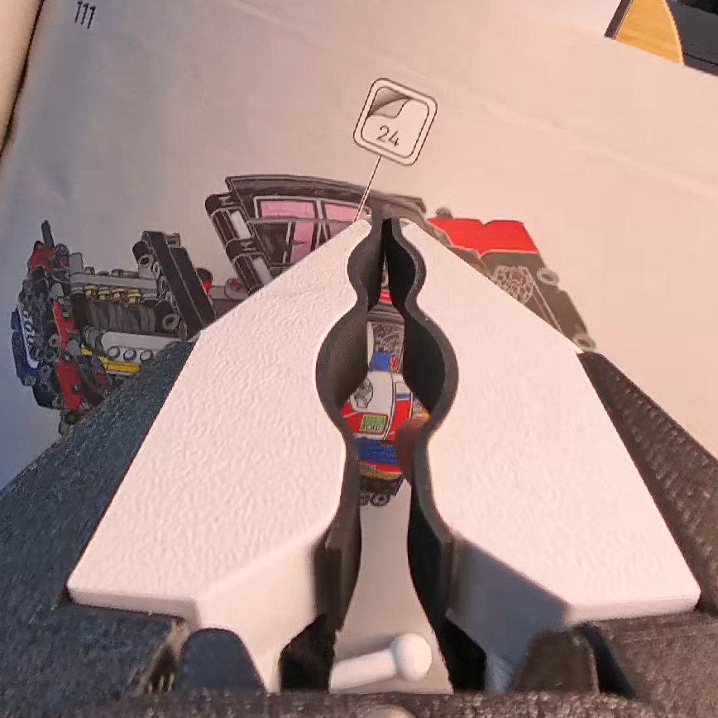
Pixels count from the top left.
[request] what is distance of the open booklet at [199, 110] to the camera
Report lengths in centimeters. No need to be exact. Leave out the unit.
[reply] 17
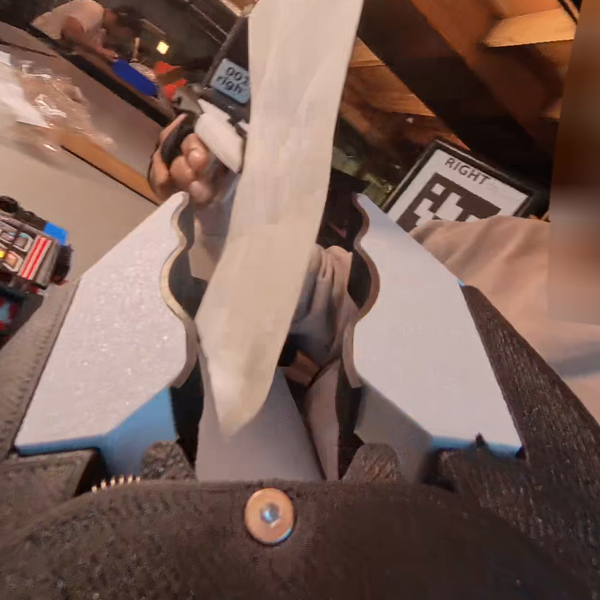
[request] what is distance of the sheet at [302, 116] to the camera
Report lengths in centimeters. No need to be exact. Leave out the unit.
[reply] 11
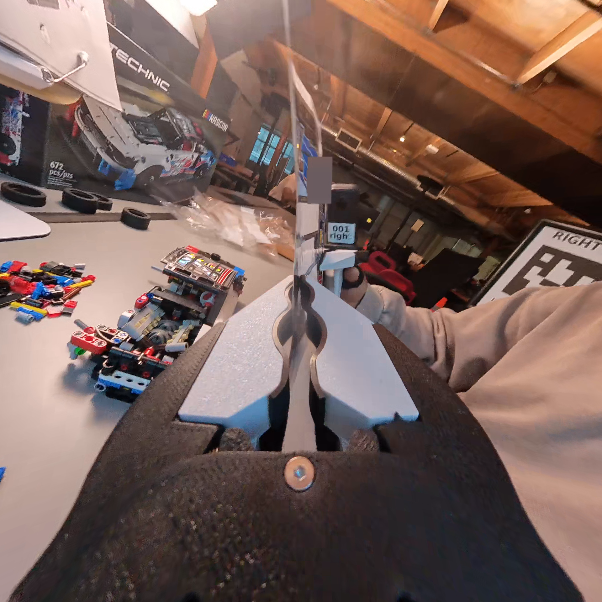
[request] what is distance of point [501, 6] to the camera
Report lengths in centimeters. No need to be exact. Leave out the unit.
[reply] 262
